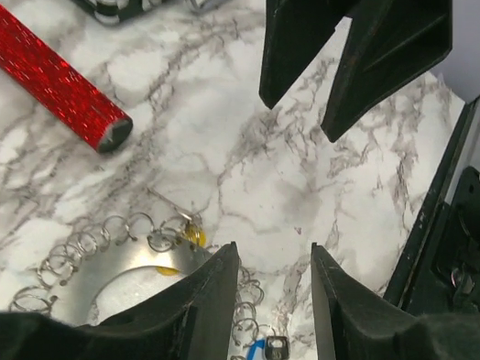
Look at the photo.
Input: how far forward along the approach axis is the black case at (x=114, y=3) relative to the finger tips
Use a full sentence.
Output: Along the tool axis, the black case sits beyond the tool tip by 28.6 cm.
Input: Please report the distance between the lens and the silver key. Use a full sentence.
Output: The range from the camera to the silver key is 29.1 cm.
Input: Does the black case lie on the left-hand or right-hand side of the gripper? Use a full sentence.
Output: With respect to the fingers, the black case is located on the left.
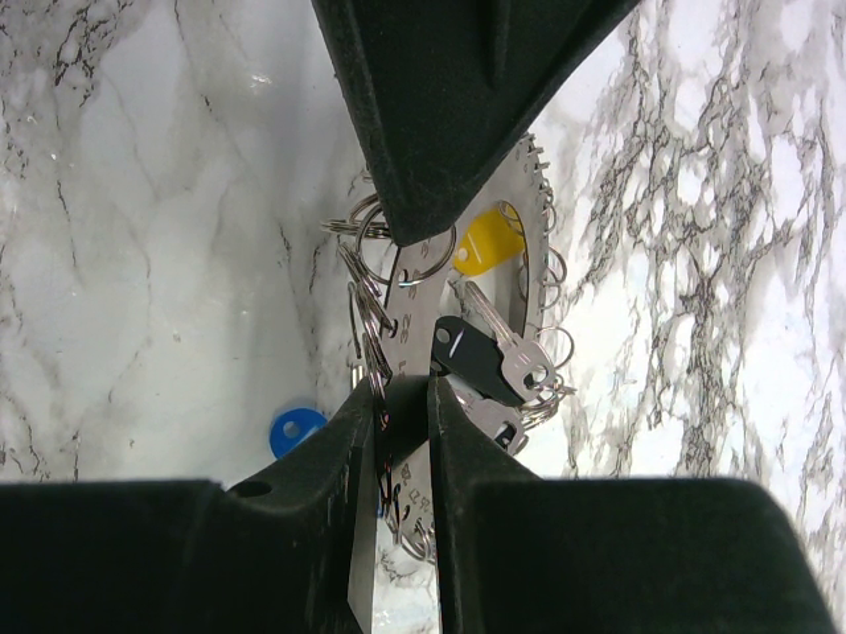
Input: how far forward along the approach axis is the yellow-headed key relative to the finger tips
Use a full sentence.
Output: Along the tool axis, the yellow-headed key sits beyond the tool tip by 7.6 cm.
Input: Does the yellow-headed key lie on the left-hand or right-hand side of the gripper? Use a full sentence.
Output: With respect to the fingers, the yellow-headed key is located on the right.
